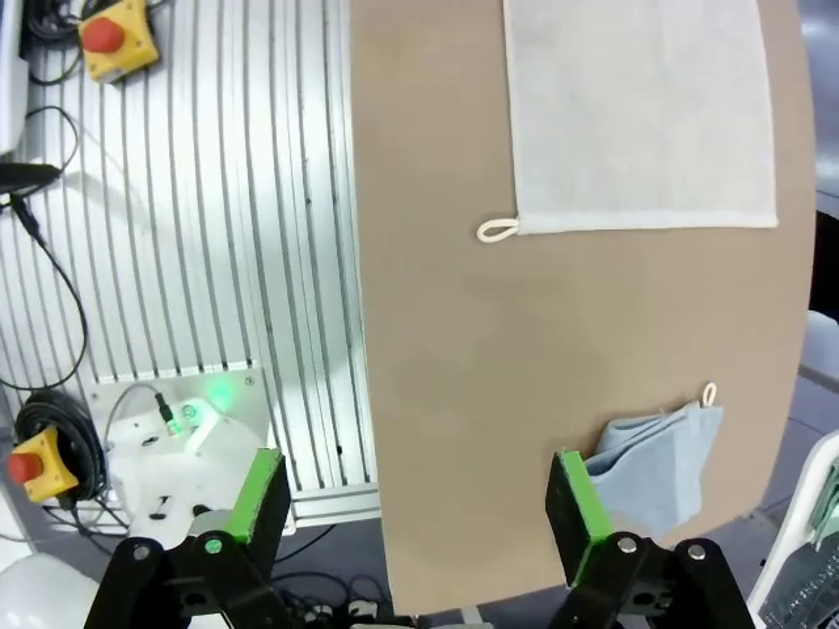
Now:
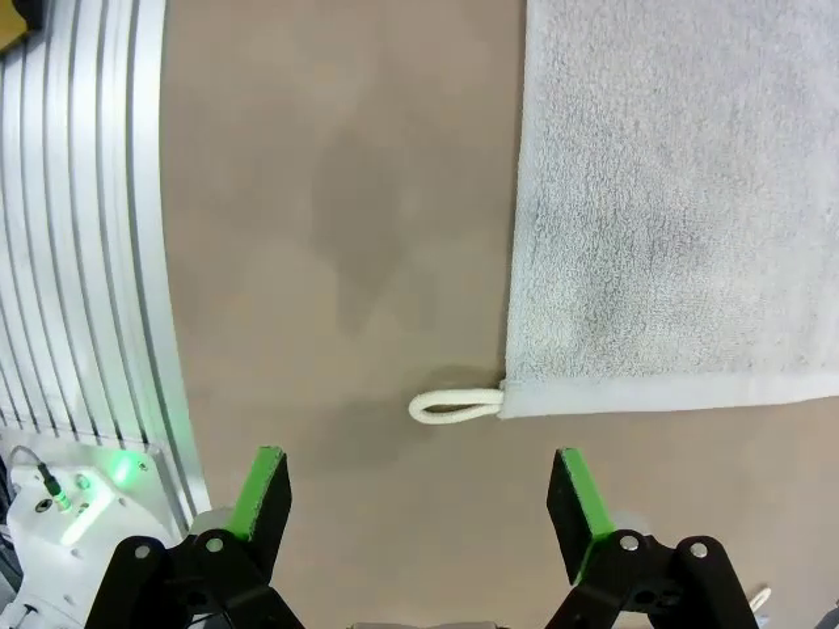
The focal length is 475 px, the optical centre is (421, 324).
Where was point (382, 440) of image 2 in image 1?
[464, 254]
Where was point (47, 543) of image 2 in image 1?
[171, 454]
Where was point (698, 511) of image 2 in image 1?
[634, 298]
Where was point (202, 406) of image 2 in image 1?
[369, 248]
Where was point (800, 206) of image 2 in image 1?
[639, 126]
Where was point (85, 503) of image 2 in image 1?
[195, 426]
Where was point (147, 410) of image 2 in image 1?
[253, 335]
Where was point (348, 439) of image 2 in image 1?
[448, 256]
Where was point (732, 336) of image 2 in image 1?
[618, 189]
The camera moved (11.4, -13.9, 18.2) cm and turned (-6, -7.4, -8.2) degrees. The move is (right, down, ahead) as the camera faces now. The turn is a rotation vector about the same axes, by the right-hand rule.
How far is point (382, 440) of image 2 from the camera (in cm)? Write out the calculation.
Match in image 1: (464, 254)
Lens distortion: small
Corrected for the turn = (464, 254) rotated by (6, 7.4, 8.2) degrees = (542, 212)
Disparity in y = 212 - 440 = -228 px
Pixels from centre = 212 - 324 = -112 px
Depth = (focal length * move down - pixels from centre * move ahead) / disparity = (475 * (-13.9) - (-112) * 18.2) / (-228) = (-6602.5 - (-2038.4)) / (-228) = -4564.1 / (-228) = 20.0 cm
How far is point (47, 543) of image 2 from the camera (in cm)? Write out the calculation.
Match in image 1: (171, 454)
Lens distortion: too large to triangulate
Depth: about 29.3 cm
